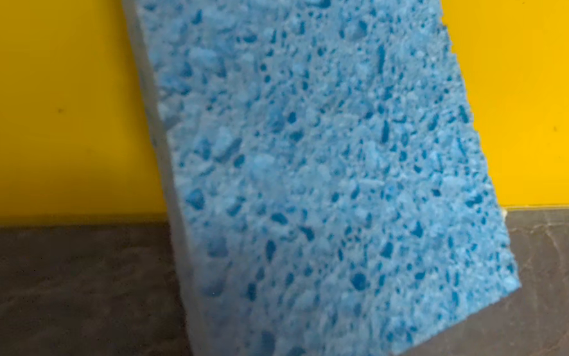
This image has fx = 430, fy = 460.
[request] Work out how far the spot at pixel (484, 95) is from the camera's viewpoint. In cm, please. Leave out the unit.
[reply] 12.7
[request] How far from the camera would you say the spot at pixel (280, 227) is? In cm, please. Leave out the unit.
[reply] 7.9
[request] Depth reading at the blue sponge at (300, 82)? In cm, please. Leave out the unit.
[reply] 8.6
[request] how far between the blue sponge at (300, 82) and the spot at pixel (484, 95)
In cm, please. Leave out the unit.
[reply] 7.1
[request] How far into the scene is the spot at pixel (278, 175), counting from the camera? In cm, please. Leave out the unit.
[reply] 8.1
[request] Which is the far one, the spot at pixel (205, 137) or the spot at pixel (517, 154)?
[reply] spot at pixel (517, 154)
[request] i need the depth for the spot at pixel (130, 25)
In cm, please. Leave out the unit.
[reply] 7.8
